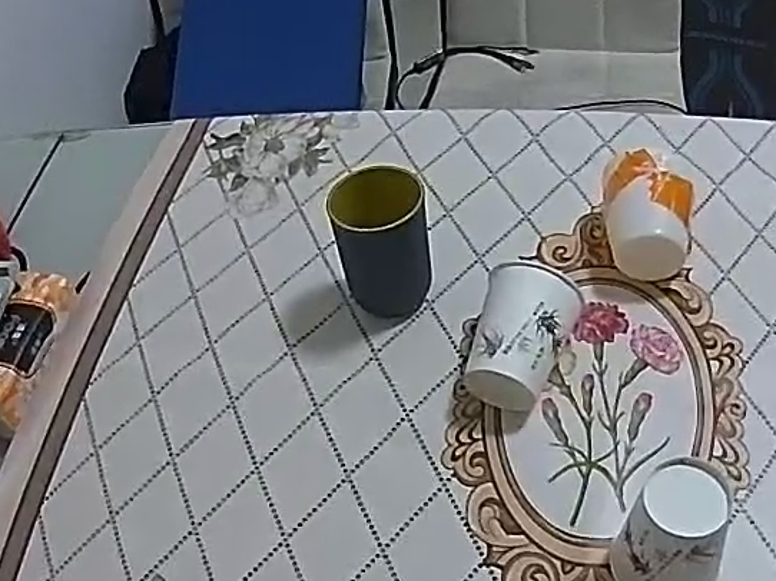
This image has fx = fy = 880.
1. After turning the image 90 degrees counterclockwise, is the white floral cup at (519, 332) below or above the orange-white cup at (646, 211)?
below
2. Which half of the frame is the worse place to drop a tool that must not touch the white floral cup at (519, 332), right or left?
right
